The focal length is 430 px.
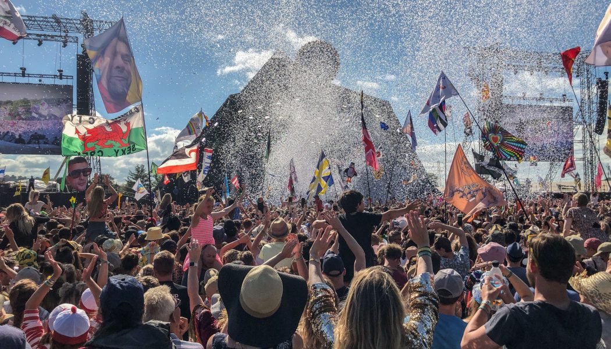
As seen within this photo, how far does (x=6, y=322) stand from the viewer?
9.38 ft

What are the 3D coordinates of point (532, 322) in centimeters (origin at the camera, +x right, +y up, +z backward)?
(107, -70, -203)

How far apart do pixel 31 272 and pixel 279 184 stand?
2520cm

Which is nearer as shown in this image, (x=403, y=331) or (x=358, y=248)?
(x=403, y=331)

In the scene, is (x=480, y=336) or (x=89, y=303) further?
(x=89, y=303)

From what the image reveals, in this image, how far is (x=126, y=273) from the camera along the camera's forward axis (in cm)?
422

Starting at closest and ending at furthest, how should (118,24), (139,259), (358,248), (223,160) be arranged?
(358,248) → (139,259) → (118,24) → (223,160)

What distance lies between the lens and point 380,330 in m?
1.81

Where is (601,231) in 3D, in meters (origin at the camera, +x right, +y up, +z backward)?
(4.44, -0.86, -6.48)

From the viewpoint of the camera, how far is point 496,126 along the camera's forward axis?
11805 mm

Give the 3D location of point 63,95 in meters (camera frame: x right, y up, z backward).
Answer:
(-18.69, 6.08, -33.28)

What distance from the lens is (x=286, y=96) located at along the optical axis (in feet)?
102

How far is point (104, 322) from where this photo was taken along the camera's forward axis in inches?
80.2

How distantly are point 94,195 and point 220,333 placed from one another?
4669 mm

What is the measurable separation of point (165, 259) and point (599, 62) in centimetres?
581

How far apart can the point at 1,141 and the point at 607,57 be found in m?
38.4

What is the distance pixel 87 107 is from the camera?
28344mm

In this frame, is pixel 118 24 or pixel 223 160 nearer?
pixel 118 24

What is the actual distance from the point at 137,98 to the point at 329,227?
6955 mm

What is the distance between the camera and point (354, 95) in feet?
104

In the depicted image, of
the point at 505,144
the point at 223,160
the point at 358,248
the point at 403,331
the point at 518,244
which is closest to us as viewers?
the point at 403,331

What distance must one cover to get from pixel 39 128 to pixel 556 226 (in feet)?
117

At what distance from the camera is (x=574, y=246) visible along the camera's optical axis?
485cm
